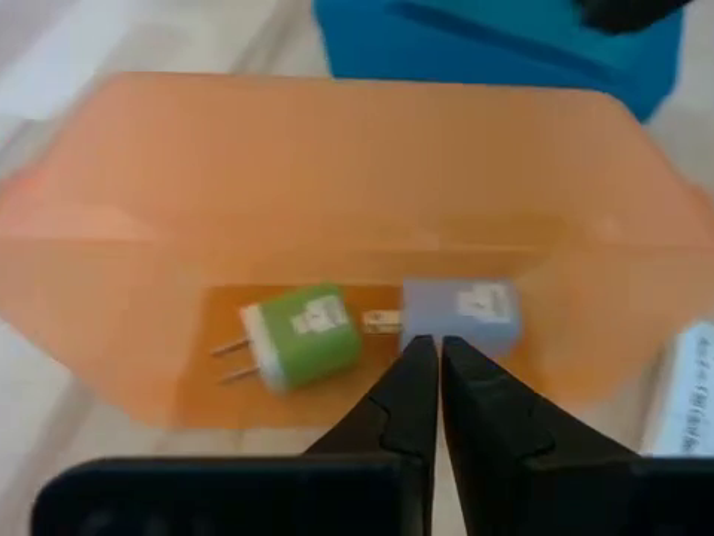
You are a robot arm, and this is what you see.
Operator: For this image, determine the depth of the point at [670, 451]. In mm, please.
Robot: 188 mm
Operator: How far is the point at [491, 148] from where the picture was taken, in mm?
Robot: 136 mm
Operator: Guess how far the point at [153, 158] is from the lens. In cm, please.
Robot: 13.6 cm
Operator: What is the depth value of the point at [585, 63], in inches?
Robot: 11.0 in
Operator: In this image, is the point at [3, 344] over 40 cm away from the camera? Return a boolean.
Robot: false
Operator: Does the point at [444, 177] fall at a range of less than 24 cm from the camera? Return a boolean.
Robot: true
